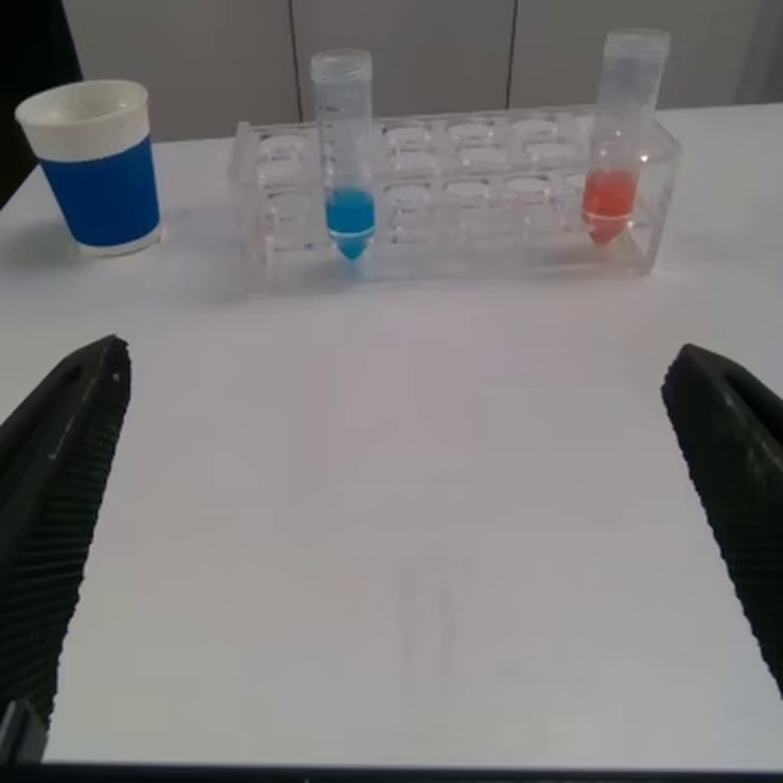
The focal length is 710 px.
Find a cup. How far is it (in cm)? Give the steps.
Pixel: (79, 151)
Opposite edges: (79, 84), (97, 255)
Span in pixels = sqrt((97 - 79)^2 + (255 - 84)^2) = 172 px
Physical span ≈ 10.7 cm
Distance from the camera = focal length * physical span / span in pixels = 710 * 10.7 / 172 = 44.2 cm
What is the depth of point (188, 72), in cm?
119.8
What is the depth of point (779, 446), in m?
0.091
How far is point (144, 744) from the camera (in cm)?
22.5
